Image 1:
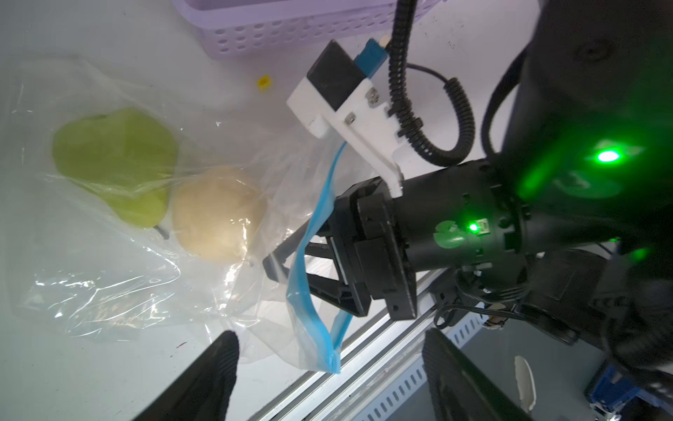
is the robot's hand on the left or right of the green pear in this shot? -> Right.
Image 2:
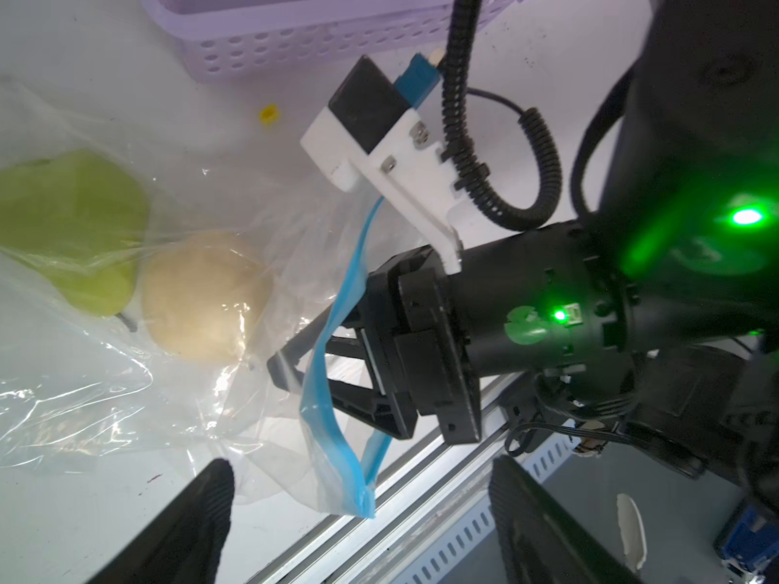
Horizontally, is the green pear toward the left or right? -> Left.
